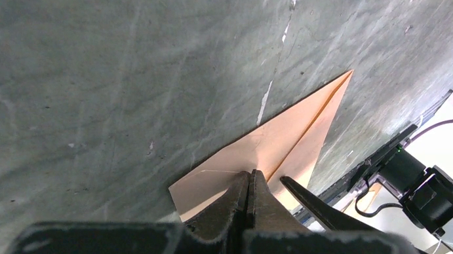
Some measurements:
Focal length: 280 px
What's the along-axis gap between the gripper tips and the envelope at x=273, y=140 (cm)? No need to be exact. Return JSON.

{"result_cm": 1}

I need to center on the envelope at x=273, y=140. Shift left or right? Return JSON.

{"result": "right"}

